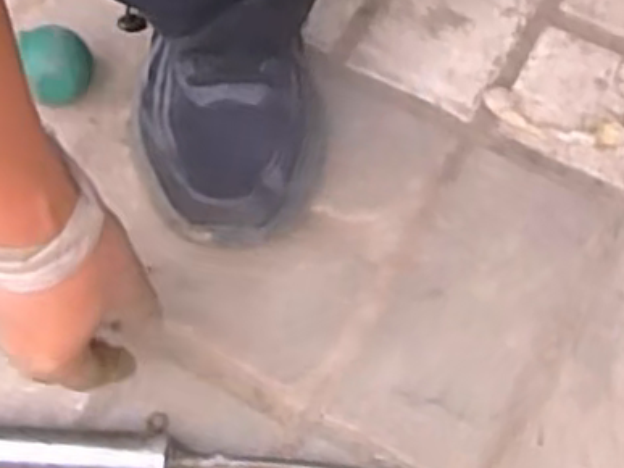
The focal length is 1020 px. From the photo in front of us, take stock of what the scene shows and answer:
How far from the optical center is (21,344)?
427mm

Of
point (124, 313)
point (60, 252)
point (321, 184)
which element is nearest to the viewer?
point (60, 252)

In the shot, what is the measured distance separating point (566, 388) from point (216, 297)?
203 mm

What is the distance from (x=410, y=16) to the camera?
0.656 m

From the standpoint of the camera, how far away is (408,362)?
568 mm

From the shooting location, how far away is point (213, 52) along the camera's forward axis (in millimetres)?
563

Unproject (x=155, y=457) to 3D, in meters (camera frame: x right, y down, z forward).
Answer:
(-0.079, 0.114, 0.521)

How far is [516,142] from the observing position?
2.052 feet

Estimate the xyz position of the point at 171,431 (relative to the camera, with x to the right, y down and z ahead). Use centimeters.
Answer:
(-7.5, 10.6, 54.8)

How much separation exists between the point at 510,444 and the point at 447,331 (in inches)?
2.83

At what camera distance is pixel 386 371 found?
0.563m

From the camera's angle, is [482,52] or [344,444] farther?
[482,52]

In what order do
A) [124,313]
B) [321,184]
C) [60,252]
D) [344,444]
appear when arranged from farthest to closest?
[321,184] → [344,444] → [124,313] → [60,252]

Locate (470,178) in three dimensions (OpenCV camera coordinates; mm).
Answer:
(96, -34, 617)

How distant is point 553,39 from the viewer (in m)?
0.645

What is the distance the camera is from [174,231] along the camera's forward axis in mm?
595

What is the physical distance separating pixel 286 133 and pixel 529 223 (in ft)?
0.513

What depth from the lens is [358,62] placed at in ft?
2.140

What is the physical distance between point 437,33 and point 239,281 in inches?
8.08

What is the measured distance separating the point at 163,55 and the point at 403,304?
0.199 m

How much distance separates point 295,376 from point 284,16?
19.8 cm

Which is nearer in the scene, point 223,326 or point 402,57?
point 223,326
